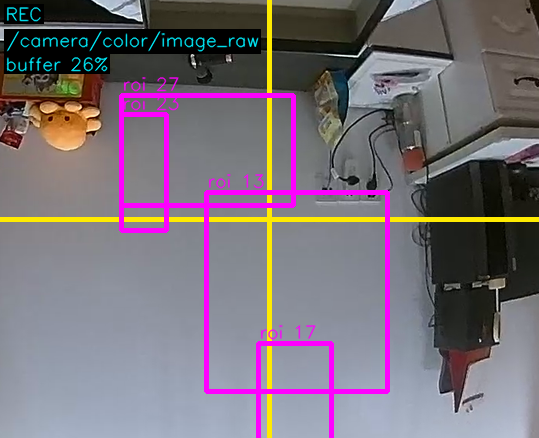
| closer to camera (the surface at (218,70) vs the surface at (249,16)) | the surface at (249,16) |
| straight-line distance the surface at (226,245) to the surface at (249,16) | 1.0 m |
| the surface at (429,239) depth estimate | 1.6 m |
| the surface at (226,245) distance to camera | 1.5 m |
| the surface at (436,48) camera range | 1.3 m |
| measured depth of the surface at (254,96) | 1.6 m |
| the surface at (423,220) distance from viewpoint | 1.7 m |
